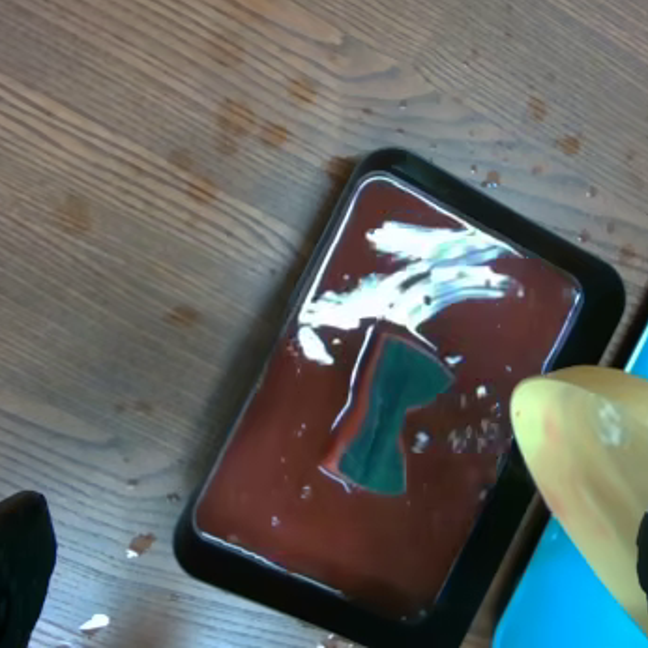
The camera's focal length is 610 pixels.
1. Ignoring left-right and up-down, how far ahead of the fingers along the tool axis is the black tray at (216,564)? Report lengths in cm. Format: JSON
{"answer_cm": 19.2}
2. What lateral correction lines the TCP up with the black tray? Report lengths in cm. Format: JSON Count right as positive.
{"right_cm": -8.0}
